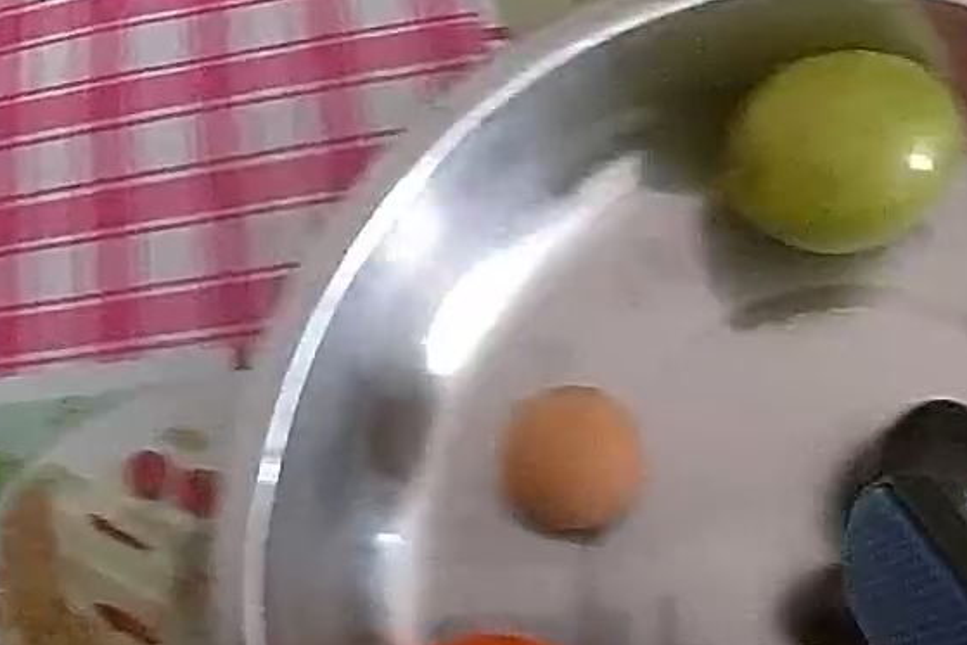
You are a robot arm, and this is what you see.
Measure the width of the small tan fruit from the image.
Answer: 2.6 cm, roughly.
How far does the small tan fruit lie from the point of view of this shot?
Answer: The camera is 17.6 cm from the small tan fruit.
camera to the steel bowl distance pls
Answer: 18.9 cm or so.
